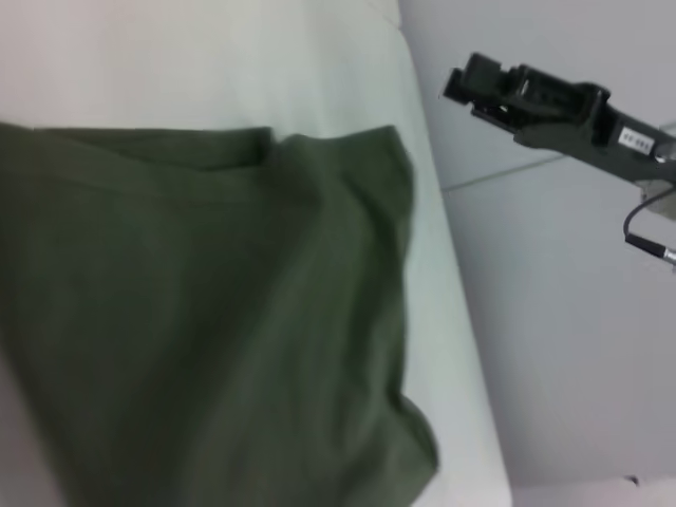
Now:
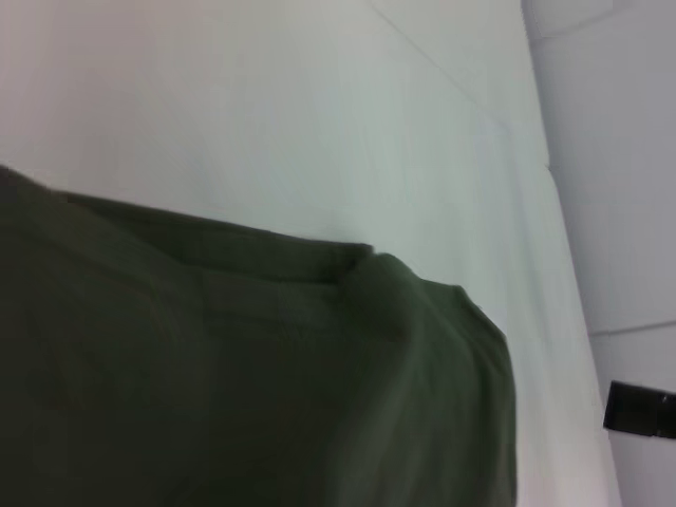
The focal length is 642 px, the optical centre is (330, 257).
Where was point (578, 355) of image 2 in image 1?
[429, 208]
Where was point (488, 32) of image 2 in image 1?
out of view
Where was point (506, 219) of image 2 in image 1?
[347, 78]
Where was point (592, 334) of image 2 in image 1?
[444, 188]
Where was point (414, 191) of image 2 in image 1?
[235, 50]
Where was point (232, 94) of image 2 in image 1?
out of view
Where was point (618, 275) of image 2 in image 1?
[464, 128]
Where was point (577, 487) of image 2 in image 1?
[429, 326]
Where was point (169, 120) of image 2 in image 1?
out of view
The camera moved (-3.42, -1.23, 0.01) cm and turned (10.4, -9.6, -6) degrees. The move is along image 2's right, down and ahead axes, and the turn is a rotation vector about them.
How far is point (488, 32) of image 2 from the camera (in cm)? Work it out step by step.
Same point in image 1: out of view, so can't triangulate
Depth ≈ 66.9 cm
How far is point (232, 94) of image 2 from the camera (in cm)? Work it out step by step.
Same point in image 1: out of view, so can't triangulate
Depth ≈ 27.8 cm
